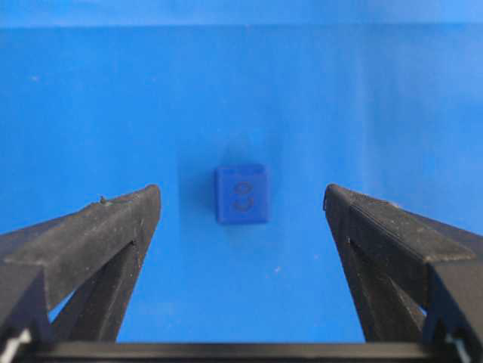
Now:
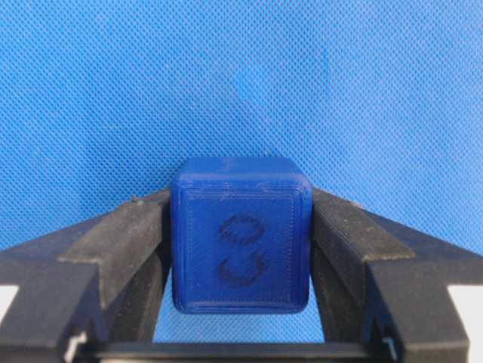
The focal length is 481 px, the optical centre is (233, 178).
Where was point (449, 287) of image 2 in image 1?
moved
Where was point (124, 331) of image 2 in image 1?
on the gripper
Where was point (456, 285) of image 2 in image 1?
moved
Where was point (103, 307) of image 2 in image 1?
on the gripper
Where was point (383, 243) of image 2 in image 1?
on the gripper
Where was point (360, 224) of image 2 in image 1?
on the gripper
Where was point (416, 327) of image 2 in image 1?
on the gripper
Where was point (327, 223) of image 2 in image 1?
on the gripper
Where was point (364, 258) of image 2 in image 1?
on the gripper
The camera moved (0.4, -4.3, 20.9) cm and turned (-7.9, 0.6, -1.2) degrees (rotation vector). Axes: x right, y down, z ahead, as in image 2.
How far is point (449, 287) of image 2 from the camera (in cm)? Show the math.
In image 1: it moved, so can't triangulate
Depth by eye ≈ 8.8 cm
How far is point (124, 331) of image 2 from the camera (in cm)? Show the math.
In image 1: it moves with the camera, so can't triangulate
Depth by eye ≈ 12.3 cm
